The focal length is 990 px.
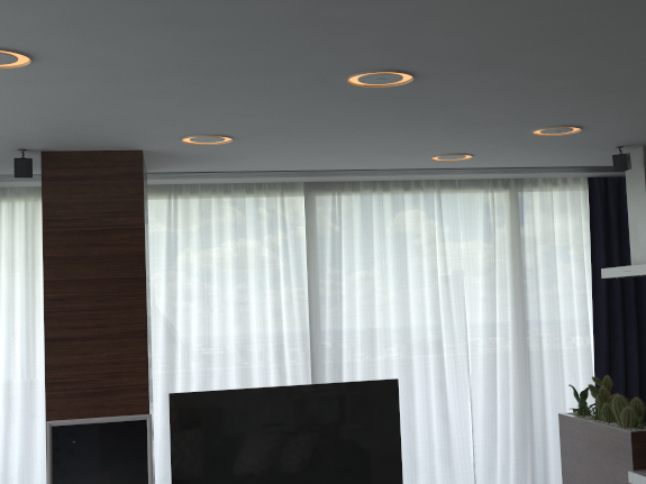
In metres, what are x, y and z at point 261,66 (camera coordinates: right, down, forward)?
(-0.22, -0.62, 3.51)

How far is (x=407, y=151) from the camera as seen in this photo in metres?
5.53

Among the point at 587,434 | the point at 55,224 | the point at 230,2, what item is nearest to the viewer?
the point at 230,2

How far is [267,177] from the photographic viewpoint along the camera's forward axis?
6461mm

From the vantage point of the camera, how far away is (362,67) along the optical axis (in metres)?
3.57

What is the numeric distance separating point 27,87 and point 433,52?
4.91 ft

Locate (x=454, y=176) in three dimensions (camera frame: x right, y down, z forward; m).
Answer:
(0.90, -0.45, 6.74)

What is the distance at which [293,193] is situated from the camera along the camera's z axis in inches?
269

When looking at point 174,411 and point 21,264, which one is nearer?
point 174,411

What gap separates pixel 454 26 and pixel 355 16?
0.34m

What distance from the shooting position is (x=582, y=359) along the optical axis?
7.03 meters

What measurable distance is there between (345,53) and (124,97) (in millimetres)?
1034

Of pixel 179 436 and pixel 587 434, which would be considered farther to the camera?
pixel 587 434

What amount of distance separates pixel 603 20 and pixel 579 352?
4.39m

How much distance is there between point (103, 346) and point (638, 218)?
3.08 metres

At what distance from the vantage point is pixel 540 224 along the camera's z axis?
278 inches

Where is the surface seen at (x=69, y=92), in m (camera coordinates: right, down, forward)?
(-0.95, -0.57, 3.83)

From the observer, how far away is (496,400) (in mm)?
6851

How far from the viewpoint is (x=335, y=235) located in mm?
6765

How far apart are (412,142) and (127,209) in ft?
4.97

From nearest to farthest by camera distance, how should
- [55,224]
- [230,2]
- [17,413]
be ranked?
1. [230,2]
2. [55,224]
3. [17,413]

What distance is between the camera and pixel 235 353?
22.1ft

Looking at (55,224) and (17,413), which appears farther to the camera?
(17,413)
